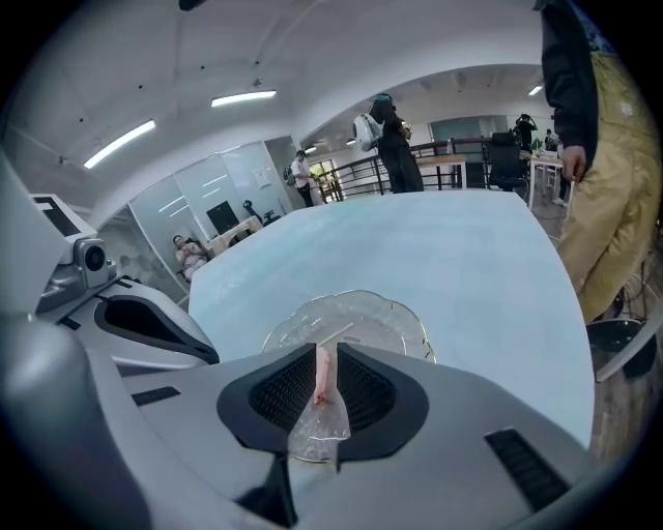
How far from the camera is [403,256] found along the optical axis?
246 millimetres

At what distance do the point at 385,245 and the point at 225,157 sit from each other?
3731 mm

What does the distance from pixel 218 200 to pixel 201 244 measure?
93.4 centimetres

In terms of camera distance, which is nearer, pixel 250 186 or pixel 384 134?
pixel 384 134

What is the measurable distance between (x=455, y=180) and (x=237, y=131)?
434.5 cm

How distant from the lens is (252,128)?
249.3cm

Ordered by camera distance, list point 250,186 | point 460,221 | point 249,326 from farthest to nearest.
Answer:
point 250,186
point 460,221
point 249,326

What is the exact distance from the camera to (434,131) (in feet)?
9.358

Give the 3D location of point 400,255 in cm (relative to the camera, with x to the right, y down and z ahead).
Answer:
(11.6, -1.5, 25.3)

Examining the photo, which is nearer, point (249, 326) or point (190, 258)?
point (249, 326)

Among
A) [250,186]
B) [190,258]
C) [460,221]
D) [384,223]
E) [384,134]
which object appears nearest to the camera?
[460,221]

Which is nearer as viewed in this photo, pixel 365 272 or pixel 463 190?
pixel 365 272

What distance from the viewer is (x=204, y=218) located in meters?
2.498

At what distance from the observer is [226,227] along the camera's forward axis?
7.633 feet

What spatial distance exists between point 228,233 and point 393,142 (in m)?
2.555

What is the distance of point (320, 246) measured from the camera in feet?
1.278

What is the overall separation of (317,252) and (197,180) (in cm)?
350.7

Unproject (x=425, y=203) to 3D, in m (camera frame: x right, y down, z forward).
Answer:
(0.277, -0.181, 0.408)

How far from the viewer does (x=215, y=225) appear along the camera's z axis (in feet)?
7.269

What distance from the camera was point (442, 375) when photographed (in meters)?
0.056

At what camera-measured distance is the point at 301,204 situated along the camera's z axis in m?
3.811

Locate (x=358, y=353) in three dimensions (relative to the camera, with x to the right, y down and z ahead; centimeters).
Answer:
(1.6, 5.4, 8.7)

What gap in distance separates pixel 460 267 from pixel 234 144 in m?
3.957
